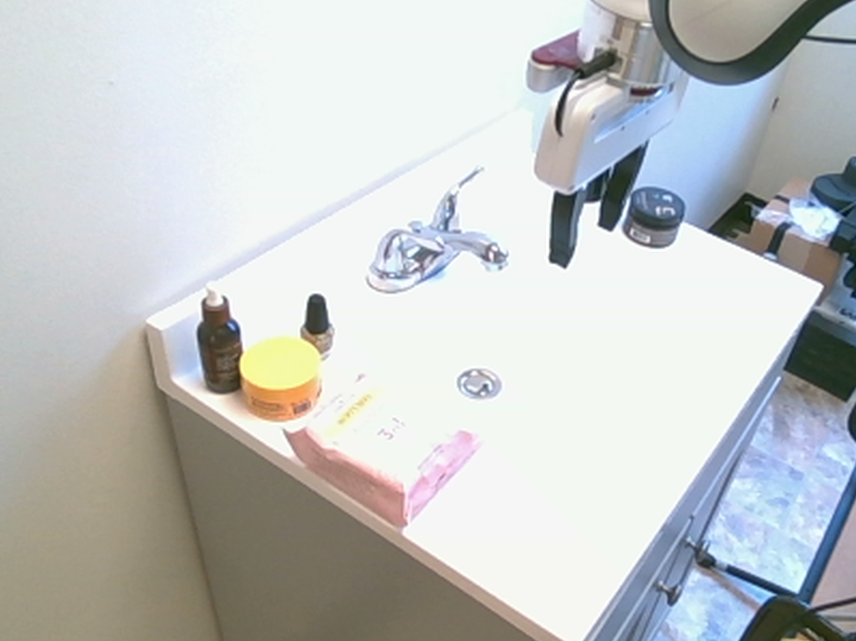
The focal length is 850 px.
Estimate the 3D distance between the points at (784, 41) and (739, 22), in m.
0.030
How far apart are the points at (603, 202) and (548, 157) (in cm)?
17.2
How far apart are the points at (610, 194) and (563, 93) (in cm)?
20.2
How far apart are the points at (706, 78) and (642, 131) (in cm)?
18.3
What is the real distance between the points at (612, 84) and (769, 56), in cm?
15.7
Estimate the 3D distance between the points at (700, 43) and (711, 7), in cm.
2.3
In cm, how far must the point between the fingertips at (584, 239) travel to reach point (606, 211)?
4.2
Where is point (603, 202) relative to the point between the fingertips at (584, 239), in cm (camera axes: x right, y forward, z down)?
2.0, 1.6, -3.7
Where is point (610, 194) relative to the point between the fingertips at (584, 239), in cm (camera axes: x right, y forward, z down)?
2.5, 0.8, -4.4
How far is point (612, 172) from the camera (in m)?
0.794
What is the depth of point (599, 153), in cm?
67.7
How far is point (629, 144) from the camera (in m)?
0.723
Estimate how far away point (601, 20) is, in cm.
63.6
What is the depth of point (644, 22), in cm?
62.7
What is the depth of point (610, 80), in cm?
65.4
